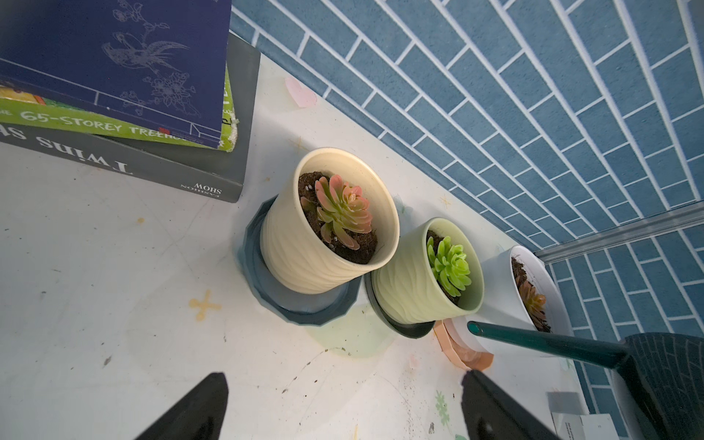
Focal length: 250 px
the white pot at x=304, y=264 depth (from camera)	19.4 centimetres
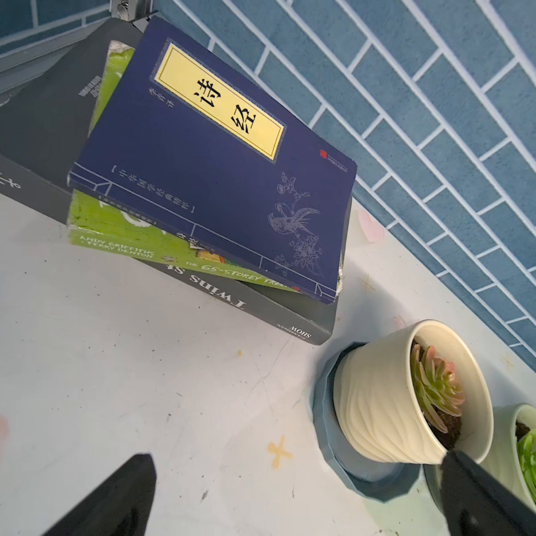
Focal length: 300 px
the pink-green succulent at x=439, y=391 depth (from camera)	23.8 centimetres
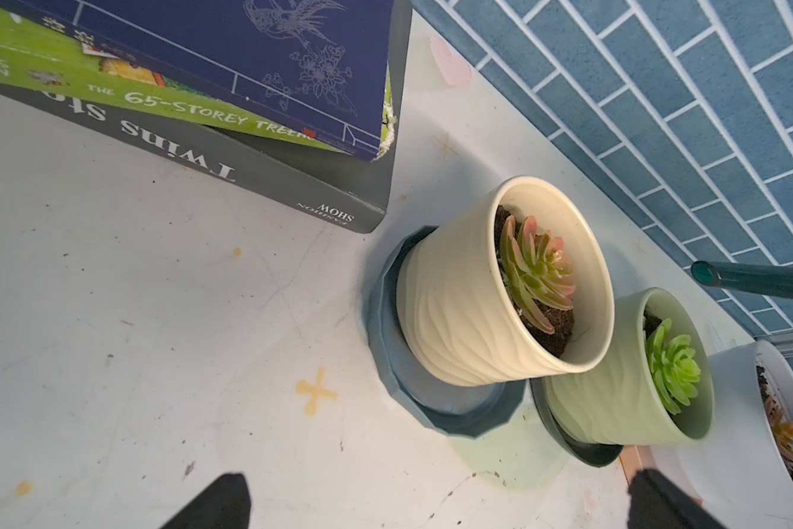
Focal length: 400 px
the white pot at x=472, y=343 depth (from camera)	20.9 centimetres
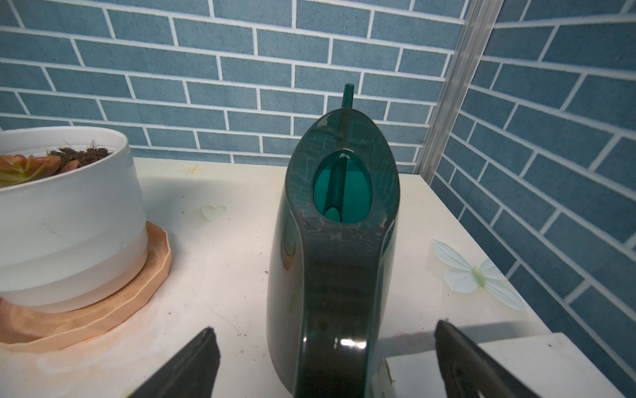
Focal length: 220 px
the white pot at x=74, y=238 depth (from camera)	16.1 centimetres
